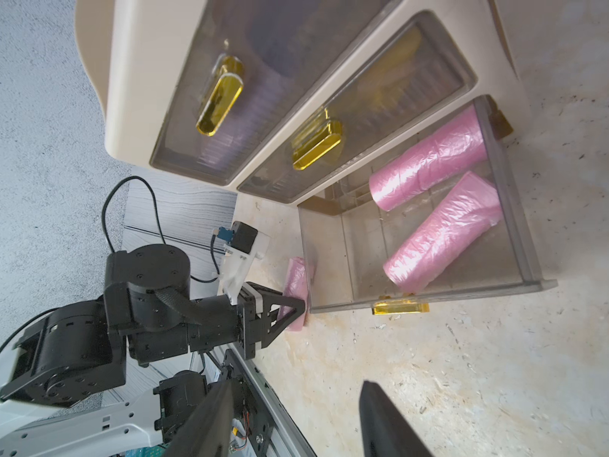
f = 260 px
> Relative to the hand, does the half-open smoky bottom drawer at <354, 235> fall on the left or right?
right
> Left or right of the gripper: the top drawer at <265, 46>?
left
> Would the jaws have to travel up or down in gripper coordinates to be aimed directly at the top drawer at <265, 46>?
up
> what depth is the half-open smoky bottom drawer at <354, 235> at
about 32.1 cm
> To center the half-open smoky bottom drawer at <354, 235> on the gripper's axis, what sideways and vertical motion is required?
right: 6.9 cm; down: 4.9 cm
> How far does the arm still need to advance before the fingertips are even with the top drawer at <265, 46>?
about 8.6 cm
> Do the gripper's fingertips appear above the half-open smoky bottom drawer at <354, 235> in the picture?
no
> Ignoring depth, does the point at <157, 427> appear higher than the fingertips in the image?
no
